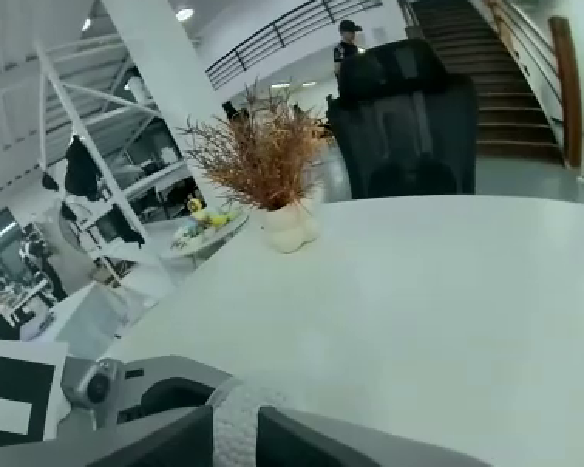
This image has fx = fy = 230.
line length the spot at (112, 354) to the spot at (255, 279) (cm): 28.7
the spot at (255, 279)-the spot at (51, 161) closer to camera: spot at (255, 279)
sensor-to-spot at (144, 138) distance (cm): 526.6
